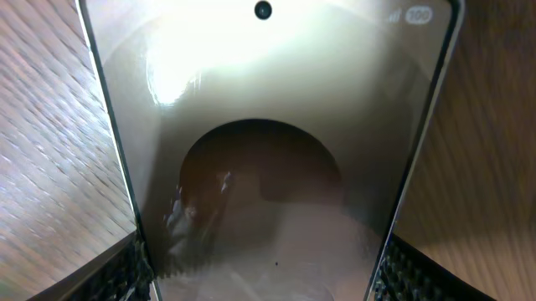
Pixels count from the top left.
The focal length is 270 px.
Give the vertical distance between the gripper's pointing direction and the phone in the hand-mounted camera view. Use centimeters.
5.4 cm up
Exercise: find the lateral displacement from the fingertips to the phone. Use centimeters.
0.1 cm right
